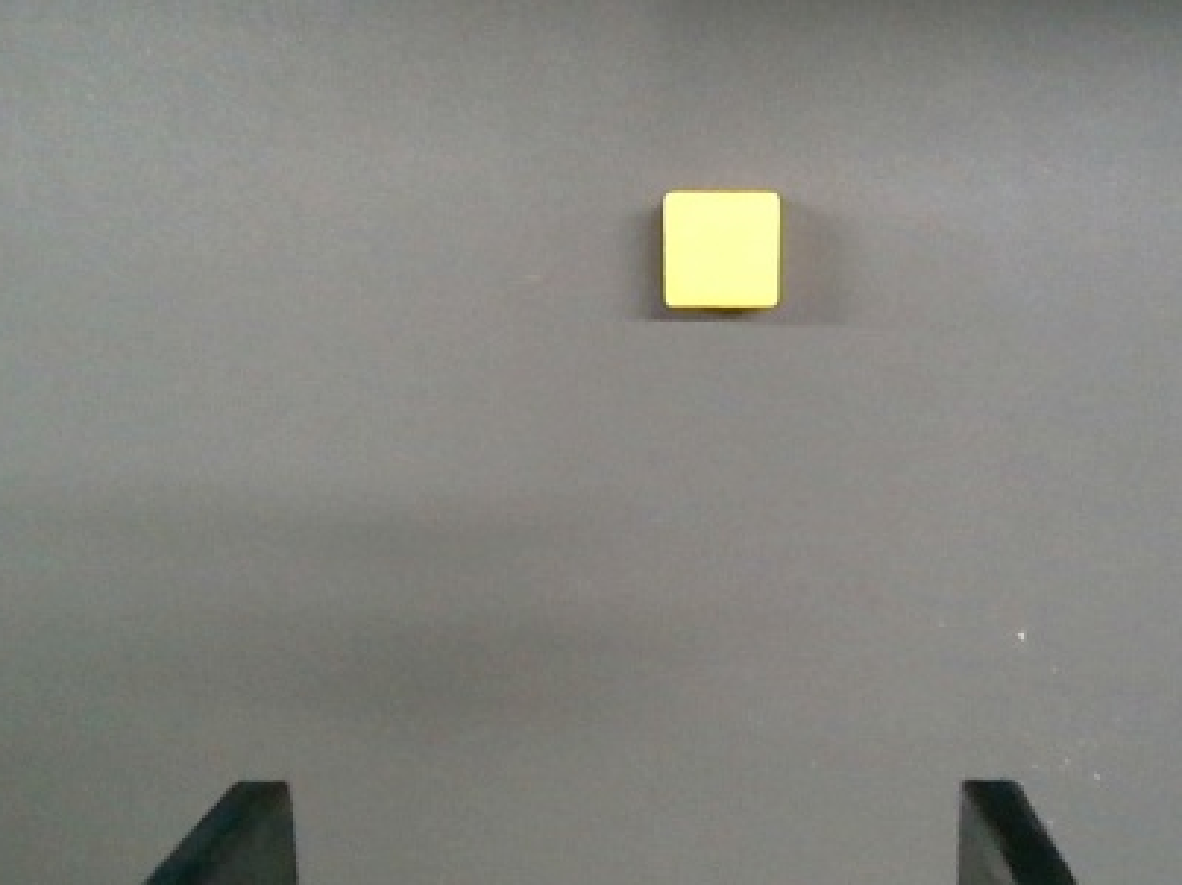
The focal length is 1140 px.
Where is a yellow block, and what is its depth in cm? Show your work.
Position in the image: (720, 232)
Edge pixels: (721, 191), (721, 309)
Span in the image = 309 - 191 = 118 px
Real span ≈ 5.1 cm
Depth = focal length · real span / span in the image = 1140 · 5.1 / 118 = 49.3 cm
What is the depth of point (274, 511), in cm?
58.0
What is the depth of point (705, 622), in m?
0.578
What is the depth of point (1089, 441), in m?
0.554
